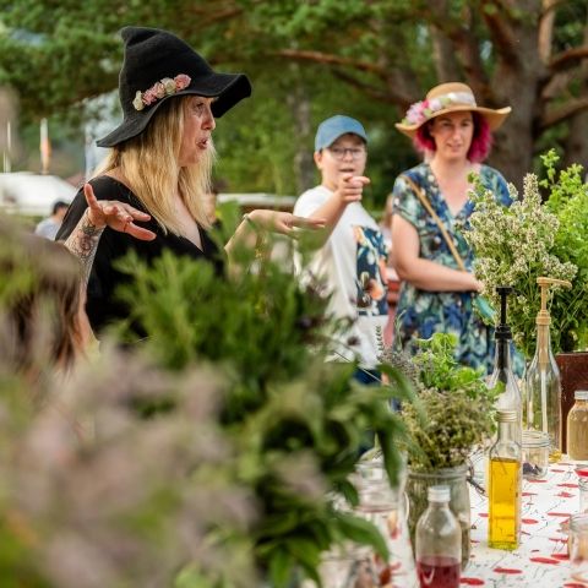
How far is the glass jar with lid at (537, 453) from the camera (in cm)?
238.9
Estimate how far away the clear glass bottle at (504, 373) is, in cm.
224.8
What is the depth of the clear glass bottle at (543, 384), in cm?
259.0
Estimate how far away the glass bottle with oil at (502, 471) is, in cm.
192.2
